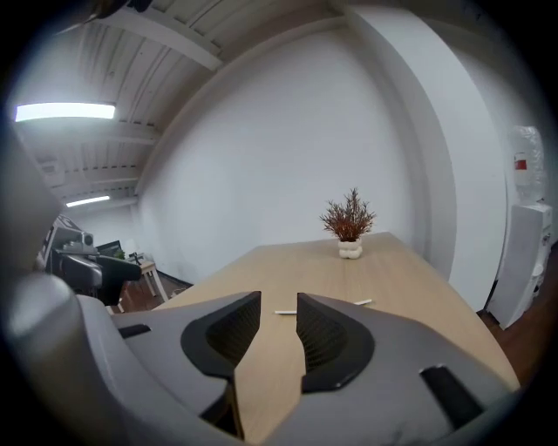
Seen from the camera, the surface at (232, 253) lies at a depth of 1314mm.
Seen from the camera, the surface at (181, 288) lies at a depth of 2008mm.
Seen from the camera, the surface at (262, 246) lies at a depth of 1076mm.
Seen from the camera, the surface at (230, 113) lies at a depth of 976mm.
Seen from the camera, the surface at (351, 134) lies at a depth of 676mm.
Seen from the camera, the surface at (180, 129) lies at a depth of 1283mm.
